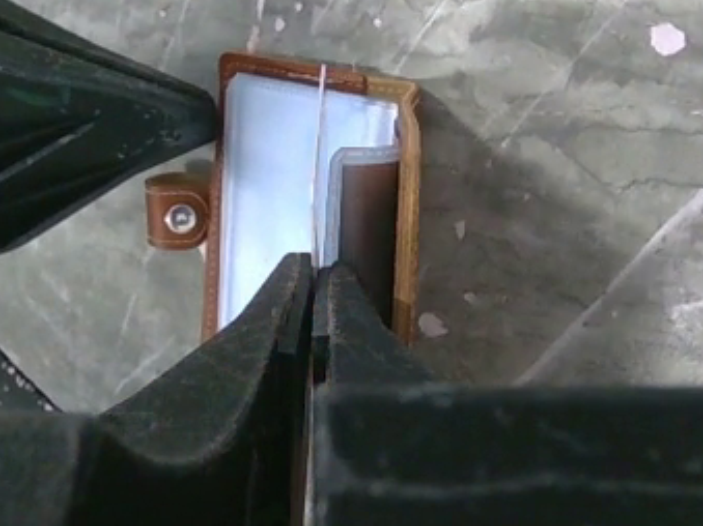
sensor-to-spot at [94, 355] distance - 33.2 centimetres
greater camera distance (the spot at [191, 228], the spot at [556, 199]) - The spot at [191, 228]
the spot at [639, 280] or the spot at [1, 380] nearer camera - The spot at [639, 280]
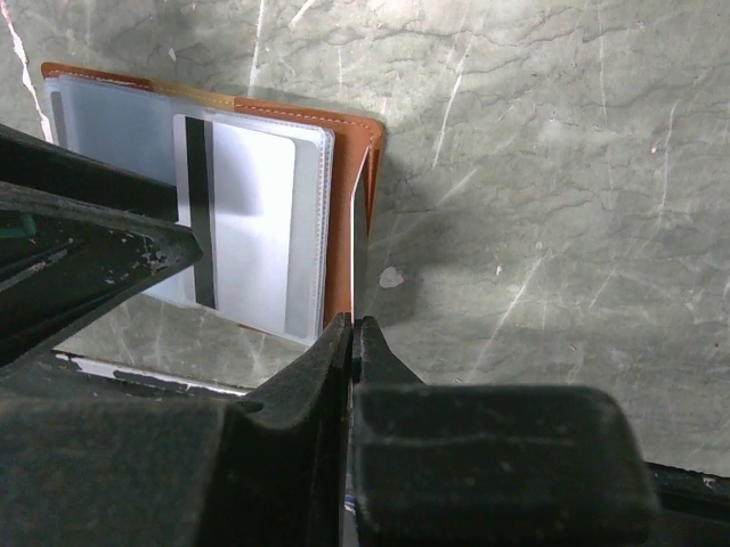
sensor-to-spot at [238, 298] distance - 20.0 centimetres
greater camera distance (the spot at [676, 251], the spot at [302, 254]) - The spot at [302, 254]
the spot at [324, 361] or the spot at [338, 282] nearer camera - The spot at [324, 361]
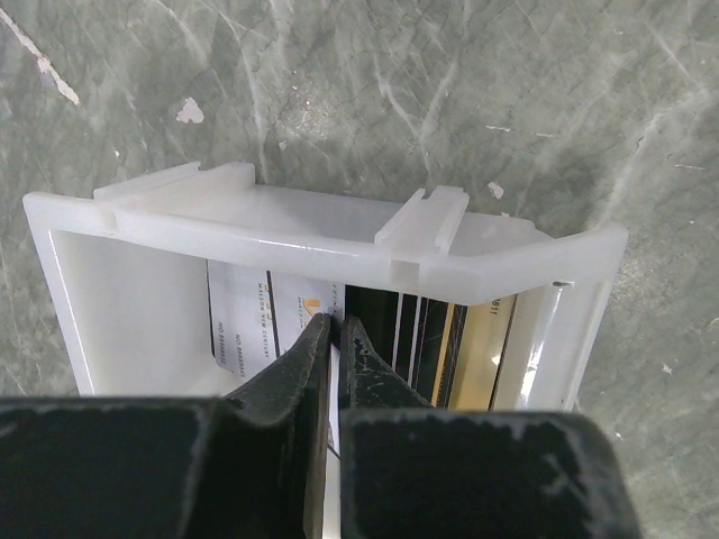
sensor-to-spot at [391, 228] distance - 11.3 centimetres
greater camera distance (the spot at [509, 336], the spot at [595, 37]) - The spot at [509, 336]
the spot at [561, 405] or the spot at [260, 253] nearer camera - The spot at [260, 253]
